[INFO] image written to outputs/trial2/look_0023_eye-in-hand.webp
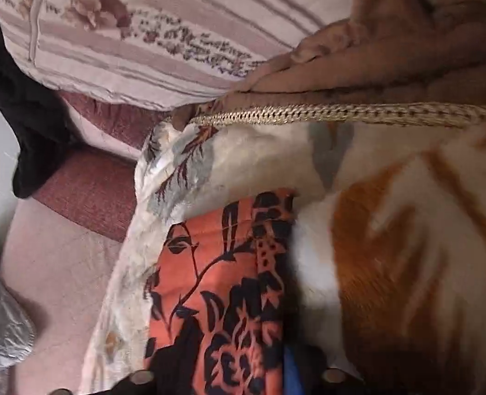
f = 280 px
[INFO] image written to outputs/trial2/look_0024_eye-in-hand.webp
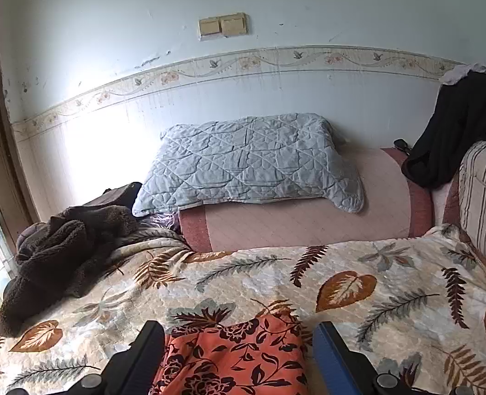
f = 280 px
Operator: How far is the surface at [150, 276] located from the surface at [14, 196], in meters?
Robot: The distance is about 0.93 meters.
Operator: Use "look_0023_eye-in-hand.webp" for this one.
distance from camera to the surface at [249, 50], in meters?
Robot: 0.17 meters, roughly.
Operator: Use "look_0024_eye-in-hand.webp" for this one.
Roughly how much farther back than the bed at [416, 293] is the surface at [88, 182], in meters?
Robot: That's about 0.64 meters.
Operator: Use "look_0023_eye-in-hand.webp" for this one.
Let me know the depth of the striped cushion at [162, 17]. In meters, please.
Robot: About 0.14 meters from the camera.
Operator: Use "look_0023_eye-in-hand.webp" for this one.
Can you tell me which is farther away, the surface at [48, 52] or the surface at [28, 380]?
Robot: The surface at [28, 380] is further.
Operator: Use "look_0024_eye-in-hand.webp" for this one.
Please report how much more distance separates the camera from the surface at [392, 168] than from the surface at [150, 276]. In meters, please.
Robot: 0.12 meters.
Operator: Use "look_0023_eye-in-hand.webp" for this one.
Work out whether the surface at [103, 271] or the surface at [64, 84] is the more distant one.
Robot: The surface at [103, 271] lies farther out.
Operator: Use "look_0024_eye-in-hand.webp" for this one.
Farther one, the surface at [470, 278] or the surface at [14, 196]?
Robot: The surface at [14, 196], I'd say.
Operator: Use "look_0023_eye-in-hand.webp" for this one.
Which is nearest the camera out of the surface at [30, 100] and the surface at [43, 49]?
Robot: The surface at [43, 49] sits closer.
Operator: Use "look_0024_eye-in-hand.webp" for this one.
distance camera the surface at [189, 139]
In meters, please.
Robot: It's about 0.91 meters away.
